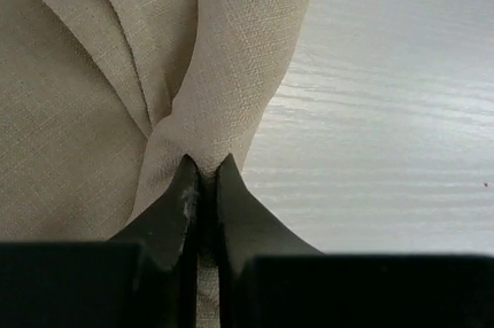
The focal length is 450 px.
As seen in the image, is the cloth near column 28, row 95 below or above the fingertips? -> above
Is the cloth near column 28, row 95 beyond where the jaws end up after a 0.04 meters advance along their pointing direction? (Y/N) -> N
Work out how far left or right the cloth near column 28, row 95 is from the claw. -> left 6.2 centimeters
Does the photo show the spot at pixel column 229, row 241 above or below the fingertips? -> below
